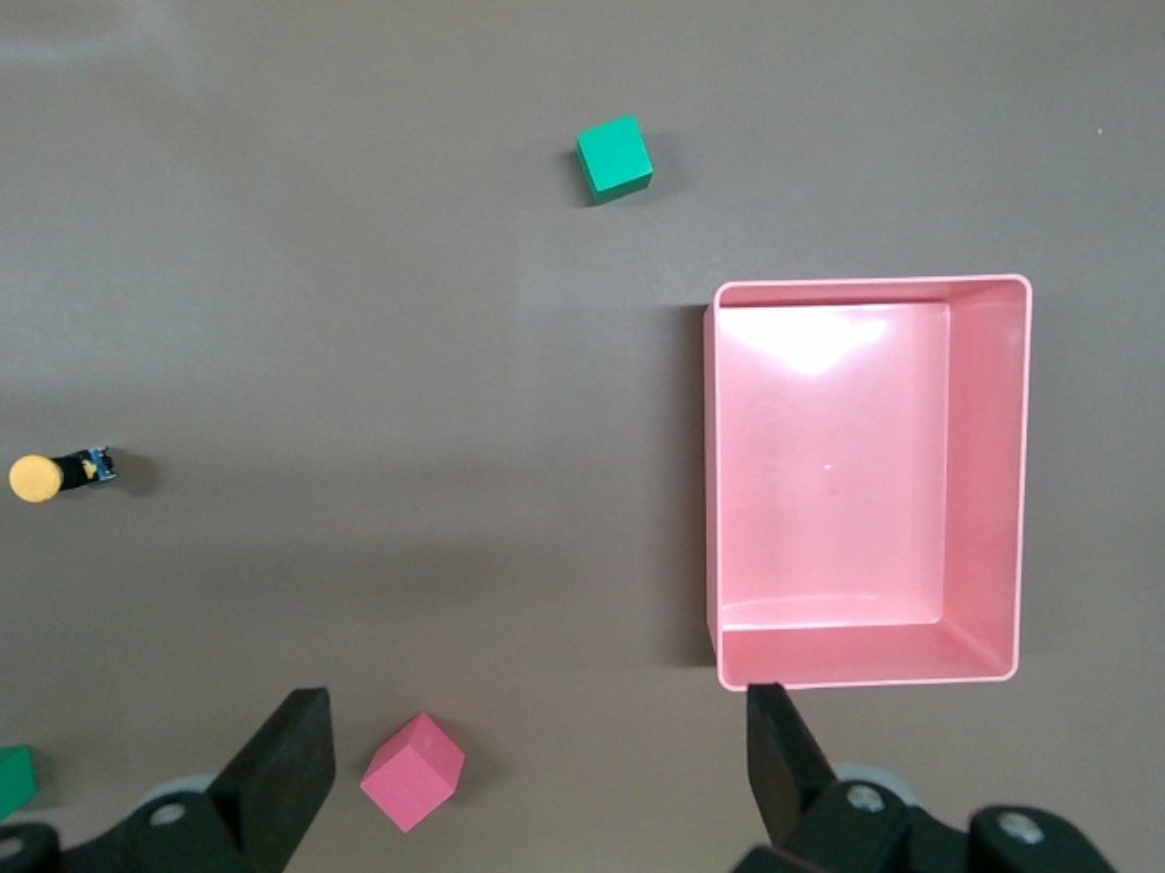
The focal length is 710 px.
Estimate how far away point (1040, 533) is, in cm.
64.7
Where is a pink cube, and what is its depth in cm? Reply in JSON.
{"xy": [414, 772], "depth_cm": 60.4}
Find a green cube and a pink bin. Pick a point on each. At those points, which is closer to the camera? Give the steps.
Green cube: at (612, 150), depth ≈ 57.0 cm
Pink bin: at (867, 399), depth ≈ 63.0 cm
Compare the depths: 57.0 < 63.0
Closer: green cube
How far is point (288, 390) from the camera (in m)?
0.629
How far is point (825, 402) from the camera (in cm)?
63.1
